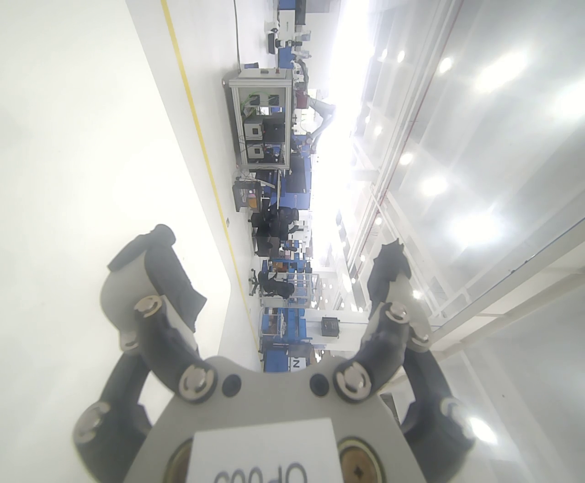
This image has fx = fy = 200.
> How far is the spot at pixel (97, 292) from where the picture was taken?
The camera is 28 cm from the spot at pixel (97, 292).
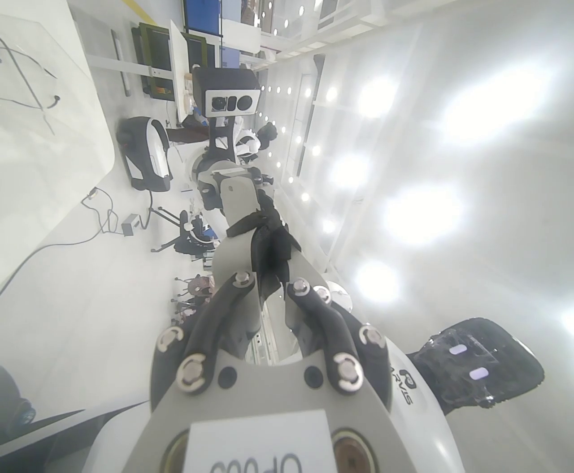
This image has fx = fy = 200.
> How far is the spot at pixel (467, 455) from where the picture was taken?
The camera is 379 cm from the spot at pixel (467, 455).
